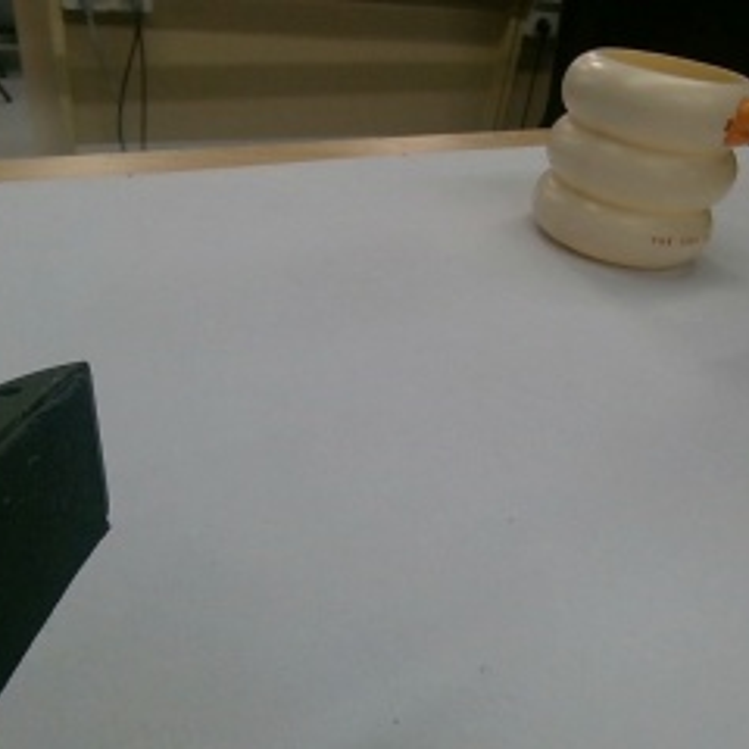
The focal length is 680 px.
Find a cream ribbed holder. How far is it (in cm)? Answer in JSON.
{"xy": [666, 110], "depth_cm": 32.8}
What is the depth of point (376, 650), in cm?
16.7
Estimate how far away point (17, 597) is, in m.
0.072
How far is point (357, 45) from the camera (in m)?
1.630
